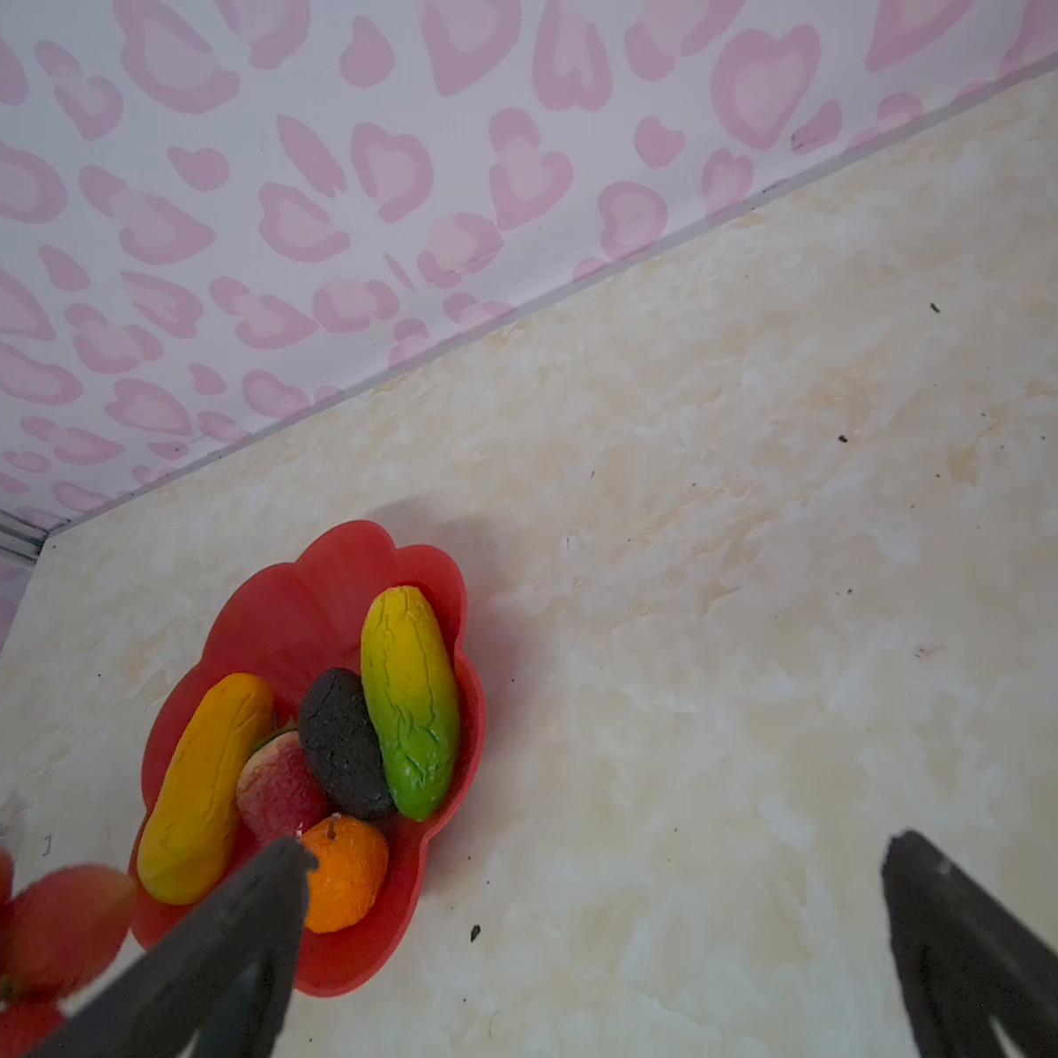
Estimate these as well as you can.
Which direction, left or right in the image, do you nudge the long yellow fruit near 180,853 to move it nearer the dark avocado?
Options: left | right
right
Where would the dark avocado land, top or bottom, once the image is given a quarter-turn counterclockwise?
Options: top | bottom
bottom
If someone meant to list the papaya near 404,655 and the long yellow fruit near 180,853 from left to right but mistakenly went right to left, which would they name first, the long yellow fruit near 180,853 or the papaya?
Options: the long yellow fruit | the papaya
the papaya
